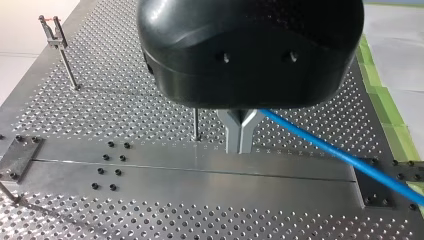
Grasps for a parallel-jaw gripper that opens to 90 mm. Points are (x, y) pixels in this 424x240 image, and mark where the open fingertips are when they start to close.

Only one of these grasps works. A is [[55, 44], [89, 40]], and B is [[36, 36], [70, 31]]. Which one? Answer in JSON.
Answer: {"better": "B", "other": "misses"}

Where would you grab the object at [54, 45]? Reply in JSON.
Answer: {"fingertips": [[40, 37], [69, 30]]}

